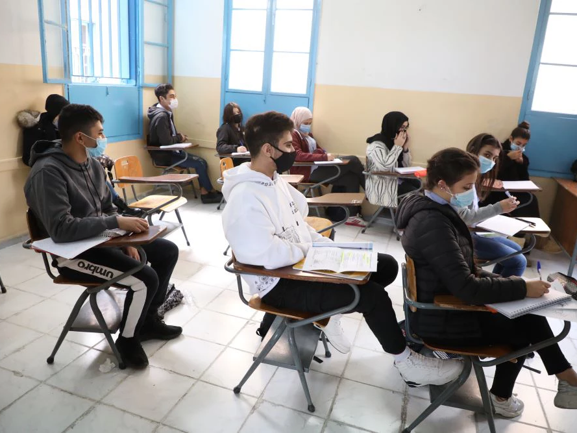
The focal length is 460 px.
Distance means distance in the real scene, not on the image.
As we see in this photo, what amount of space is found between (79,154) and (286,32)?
3384 millimetres

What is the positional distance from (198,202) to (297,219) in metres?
3.31

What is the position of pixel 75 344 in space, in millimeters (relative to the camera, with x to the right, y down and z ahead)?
(-1102, 662, 2363)

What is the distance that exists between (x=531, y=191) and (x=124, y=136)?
3902mm

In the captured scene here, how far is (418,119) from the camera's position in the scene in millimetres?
4731

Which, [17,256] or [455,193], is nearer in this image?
[455,193]

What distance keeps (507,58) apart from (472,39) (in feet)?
1.23

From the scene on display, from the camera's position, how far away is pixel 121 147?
4851 mm

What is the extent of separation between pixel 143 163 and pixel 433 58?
333 centimetres

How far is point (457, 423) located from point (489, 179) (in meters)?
1.91

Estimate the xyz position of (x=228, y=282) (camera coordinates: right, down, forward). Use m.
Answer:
(-0.42, 0.46, 3.23)

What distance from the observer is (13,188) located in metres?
3.65

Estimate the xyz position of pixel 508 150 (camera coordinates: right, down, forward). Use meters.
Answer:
(2.01, -0.61, 4.21)

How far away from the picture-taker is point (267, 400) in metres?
2.04

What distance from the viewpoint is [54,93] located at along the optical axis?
150 inches

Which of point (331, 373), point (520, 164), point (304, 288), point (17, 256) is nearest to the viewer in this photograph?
point (304, 288)

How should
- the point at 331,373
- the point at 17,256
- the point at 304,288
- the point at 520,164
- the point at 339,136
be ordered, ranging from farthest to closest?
1. the point at 339,136
2. the point at 520,164
3. the point at 17,256
4. the point at 331,373
5. the point at 304,288

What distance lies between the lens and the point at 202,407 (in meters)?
1.98

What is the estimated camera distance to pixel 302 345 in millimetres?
2286

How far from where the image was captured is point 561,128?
4391 millimetres

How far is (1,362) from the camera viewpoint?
2185 millimetres
